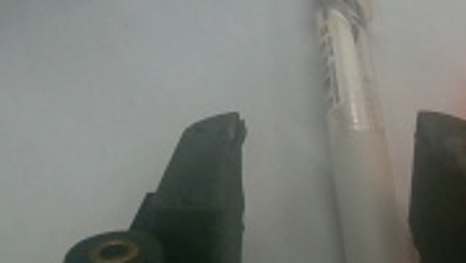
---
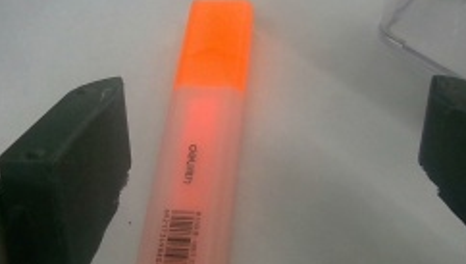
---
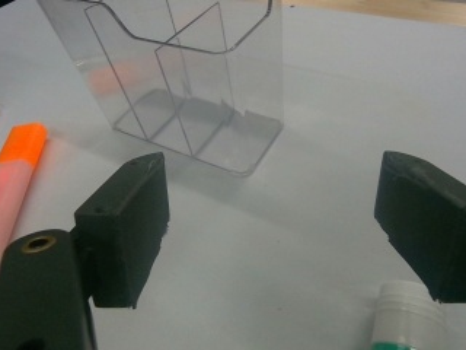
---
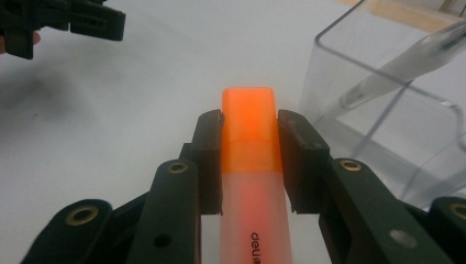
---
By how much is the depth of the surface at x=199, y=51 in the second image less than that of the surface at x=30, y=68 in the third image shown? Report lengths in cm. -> 19.7 cm
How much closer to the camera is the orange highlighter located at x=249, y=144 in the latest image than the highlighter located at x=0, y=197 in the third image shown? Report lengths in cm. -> 11.9 cm
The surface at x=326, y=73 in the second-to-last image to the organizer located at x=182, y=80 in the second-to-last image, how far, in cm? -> 14.9 cm
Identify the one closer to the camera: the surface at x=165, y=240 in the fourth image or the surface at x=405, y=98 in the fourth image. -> The surface at x=165, y=240 in the fourth image
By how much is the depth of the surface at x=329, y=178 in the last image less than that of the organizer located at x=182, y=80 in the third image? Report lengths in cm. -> 9.2 cm
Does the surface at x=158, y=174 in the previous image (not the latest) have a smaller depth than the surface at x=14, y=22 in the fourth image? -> Yes
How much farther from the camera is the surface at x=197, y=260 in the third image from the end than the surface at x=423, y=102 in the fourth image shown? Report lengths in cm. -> 2.3 cm
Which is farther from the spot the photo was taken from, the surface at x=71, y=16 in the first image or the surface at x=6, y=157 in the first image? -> The surface at x=71, y=16 in the first image
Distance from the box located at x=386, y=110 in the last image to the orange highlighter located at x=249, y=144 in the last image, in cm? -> 6.6 cm
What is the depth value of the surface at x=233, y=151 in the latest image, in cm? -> 8.3 cm
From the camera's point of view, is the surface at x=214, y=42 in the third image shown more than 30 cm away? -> No
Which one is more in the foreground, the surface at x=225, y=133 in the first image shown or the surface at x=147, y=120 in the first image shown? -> The surface at x=225, y=133 in the first image shown
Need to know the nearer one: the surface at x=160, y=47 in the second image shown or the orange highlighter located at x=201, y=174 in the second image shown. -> The orange highlighter located at x=201, y=174 in the second image shown
